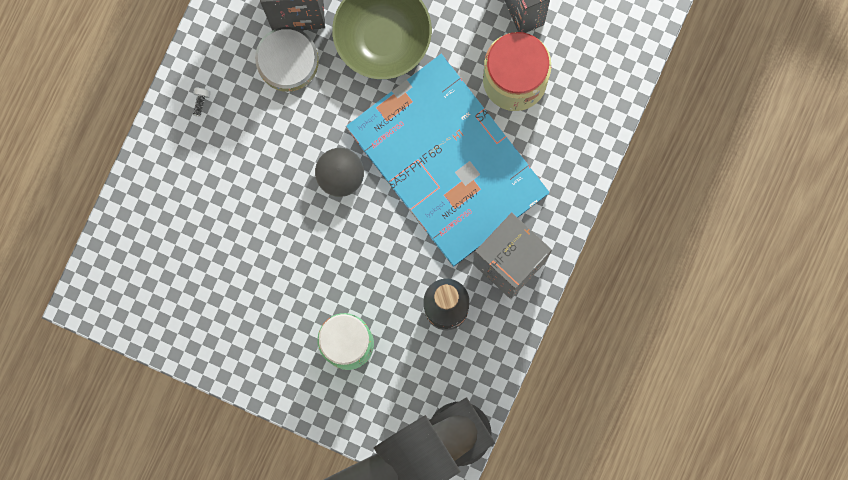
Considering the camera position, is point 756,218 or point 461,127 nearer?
point 461,127

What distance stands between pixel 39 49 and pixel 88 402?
2.015 ft

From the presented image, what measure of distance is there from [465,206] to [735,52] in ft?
3.11

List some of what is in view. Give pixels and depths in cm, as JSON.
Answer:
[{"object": "box", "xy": [511, 255], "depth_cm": 270.4}, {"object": "ball", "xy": [339, 172], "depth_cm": 284.7}]

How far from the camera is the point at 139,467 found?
11.811 feet

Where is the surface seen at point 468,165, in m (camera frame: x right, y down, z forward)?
(0.060, -0.101, 2.894)

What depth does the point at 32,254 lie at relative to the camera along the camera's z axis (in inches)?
143.17

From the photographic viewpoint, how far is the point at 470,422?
272.2 cm

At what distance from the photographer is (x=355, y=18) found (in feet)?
9.59

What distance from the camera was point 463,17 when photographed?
2.93 metres

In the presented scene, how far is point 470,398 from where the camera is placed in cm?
288.2

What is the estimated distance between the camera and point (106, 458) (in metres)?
3.60

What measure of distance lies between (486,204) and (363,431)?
35.0cm

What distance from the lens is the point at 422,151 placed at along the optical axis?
2896mm

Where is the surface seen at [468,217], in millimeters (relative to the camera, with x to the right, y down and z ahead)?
(60, -31, 2887)

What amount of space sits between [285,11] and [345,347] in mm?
449

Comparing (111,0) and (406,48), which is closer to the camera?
(406,48)
